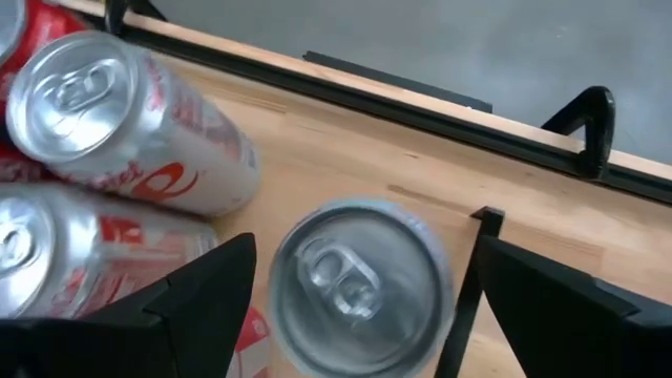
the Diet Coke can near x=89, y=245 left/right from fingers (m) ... 0.106 to the left
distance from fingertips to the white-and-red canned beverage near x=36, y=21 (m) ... 0.171
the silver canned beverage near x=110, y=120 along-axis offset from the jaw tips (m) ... 0.031
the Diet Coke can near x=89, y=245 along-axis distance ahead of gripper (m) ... 0.016
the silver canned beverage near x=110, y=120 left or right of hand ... left
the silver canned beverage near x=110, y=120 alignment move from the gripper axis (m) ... 0.097 to the left, 0.036 up
